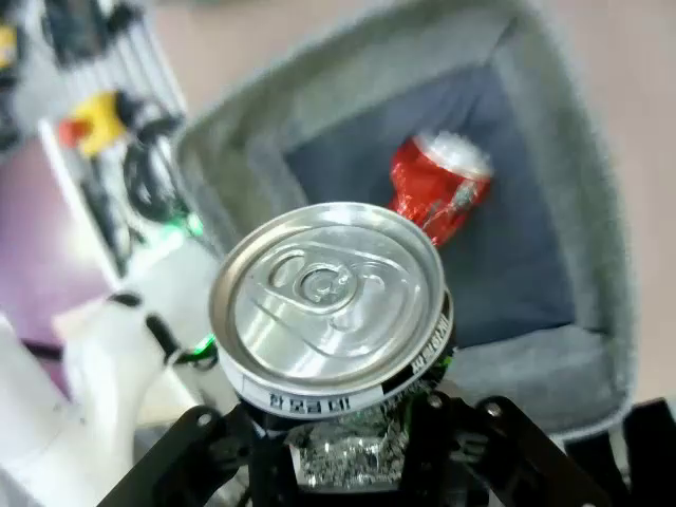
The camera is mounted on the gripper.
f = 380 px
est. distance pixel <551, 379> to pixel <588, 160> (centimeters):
16
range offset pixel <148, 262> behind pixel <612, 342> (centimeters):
23
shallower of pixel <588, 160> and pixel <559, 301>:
pixel <588, 160>
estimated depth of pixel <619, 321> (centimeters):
21
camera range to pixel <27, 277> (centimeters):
56
